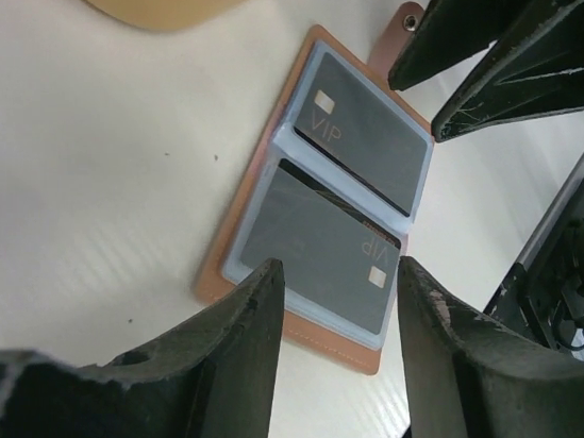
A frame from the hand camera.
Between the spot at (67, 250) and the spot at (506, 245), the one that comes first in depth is the spot at (67, 250).
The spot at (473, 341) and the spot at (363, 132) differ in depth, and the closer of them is the spot at (473, 341).
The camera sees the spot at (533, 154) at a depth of 37.2 centimetres.
